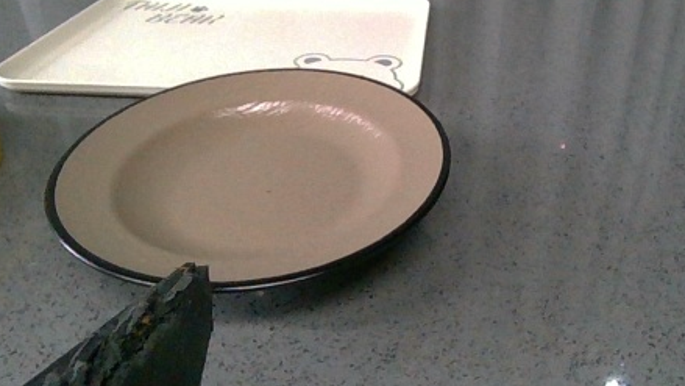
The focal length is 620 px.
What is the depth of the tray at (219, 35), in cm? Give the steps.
Physical size ≈ 37.5 cm
Opposite edges: (35, 41), (425, 41)
Size in pixels = 425 - 35 = 390 px
Depth = focal length * physical size / size in pixels = 620 * 37.5 / 390 = 59.6 cm
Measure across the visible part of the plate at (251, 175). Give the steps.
Physical size ≈ 21.4 cm
Opposite edges: (47, 212), (448, 150)
Size in pixels = sqrt((448 - 47)^2 + (212 - 150)^2) = 406 px
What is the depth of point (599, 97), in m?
0.53
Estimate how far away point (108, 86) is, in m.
0.52
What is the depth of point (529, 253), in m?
0.35
